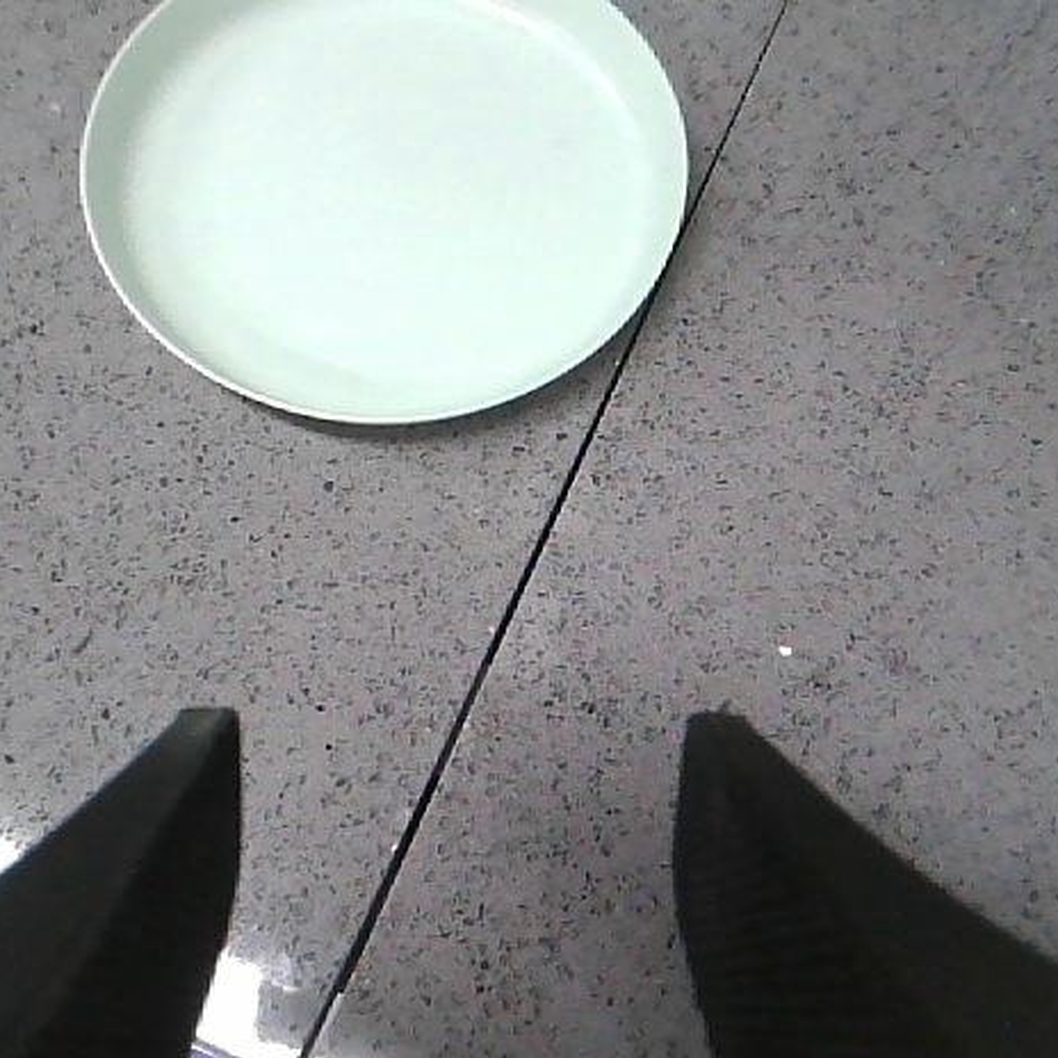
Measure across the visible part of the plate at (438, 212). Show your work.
Real span ~ 18.2 cm
Edges: (85, 212), (682, 212)
Span in pixels = 682 - 85 = 597 px
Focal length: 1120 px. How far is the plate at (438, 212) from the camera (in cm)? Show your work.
Distance from the camera = focal length * real span / span in pixels = 1120 * 18.2 / 597 = 34.1 cm
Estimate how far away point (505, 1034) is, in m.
0.273
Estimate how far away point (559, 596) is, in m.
0.316
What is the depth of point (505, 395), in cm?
32.4
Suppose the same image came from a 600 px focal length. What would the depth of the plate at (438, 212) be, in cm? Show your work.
Distance from the camera = focal length * real span / span in pixels = 600 * 18.2 / 597 = 18.3 cm
